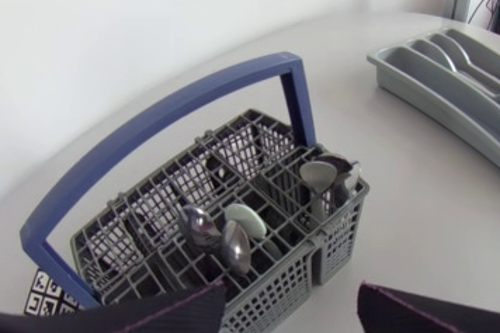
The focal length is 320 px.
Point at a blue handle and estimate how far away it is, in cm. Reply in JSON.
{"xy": [278, 65], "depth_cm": 18.7}
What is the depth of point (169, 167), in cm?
26.7
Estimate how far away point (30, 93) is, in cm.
39.4
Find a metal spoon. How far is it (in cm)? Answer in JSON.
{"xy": [235, 240], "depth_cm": 18.1}
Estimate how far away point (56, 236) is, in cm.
38.1
